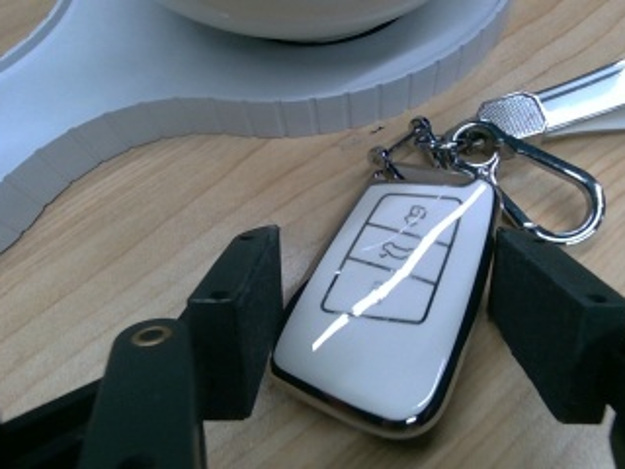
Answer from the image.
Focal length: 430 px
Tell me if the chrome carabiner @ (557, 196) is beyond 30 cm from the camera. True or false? False.
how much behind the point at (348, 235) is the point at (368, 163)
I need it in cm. Approximately 2.5 cm.
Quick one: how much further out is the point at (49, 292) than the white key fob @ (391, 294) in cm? Approximately 2.7 cm.
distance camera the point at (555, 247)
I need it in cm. Approximately 7.8 cm.
